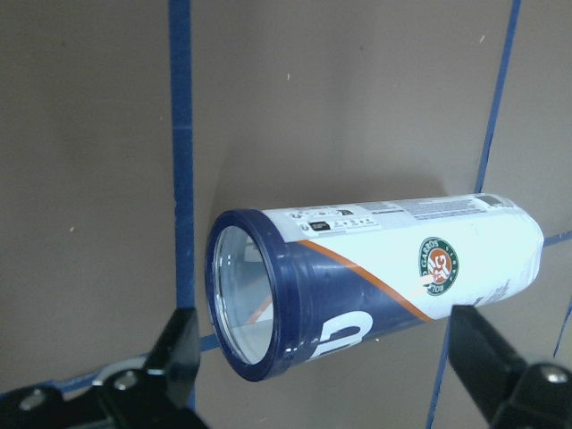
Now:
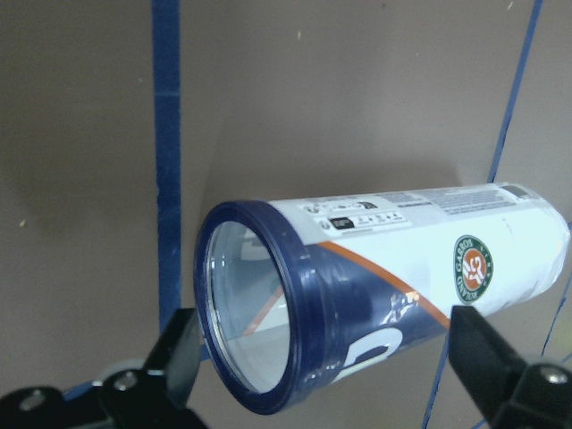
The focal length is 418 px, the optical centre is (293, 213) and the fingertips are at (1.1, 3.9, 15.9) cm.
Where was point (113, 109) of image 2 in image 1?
[139, 141]
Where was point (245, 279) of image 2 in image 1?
[248, 275]
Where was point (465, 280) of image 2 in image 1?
[430, 274]
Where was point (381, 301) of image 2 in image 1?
[351, 289]
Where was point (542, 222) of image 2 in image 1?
[513, 227]
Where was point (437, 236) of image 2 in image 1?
[405, 237]
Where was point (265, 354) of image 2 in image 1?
[261, 334]
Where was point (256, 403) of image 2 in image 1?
[250, 373]
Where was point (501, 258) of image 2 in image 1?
[468, 258]
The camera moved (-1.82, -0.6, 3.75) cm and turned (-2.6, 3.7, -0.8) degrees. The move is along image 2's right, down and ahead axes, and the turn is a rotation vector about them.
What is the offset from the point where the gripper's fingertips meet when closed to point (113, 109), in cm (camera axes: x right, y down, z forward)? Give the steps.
In image 1: (139, 141)
Lens distortion: small
With the camera's turn undone = (139, 141) rotated by (2.6, -3.7, 0.8) degrees = (107, 117)
Disparity in y = 117 - 109 = 8 px, too small to triangulate
Estimated depth ~ 14.2 cm
Right of the camera = (x - centre x) * depth / focal length = (113 - 293) * 14.2 / 418 = -6.1 cm
Down from the camera = (y - centre y) * depth / focal length = (109 - 213) * 14.2 / 418 = -3.5 cm
From the fingertips = (right, down, depth) - fingertips = (-6.1, -3.5, 14.2) - (1.1, 3.9, 15.9) = (-7.2, -7.4, -1.7) cm
Would closing now pinch that exact spot? no
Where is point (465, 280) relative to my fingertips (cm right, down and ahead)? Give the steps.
In image 1: (430, 274)
Lens distortion: small
With the camera's turn undone = (430, 274) rotated by (2.6, -3.7, 0.8) degrees = (399, 255)
Disparity in x = 399 - 465 = -66 px
Pixels from centre = 399 - 293 = 106 px
Depth = (focal length * move right - pixels from centre * move ahead) / disparity = (418 * (-1.82) - 106 * 3.75) / (-66) = (-760.76 - 397.5) / (-66) = -1158.26 / (-66) = 17.5 cm
Right of the camera = (x - centre x) * depth / focal length = (465 - 293) * 17.5 / 418 = 7.2 cm
Down from the camera = (y - centre y) * depth / focal length = (280 - 213) * 17.5 / 418 = 2.8 cm
From the fingertips = (right, down, depth) - fingertips = (7.2, 2.8, 17.5) - (1.1, 3.9, 15.9) = (6.1, -1.1, 1.6) cm
Would closing now pinch that exact spot? no
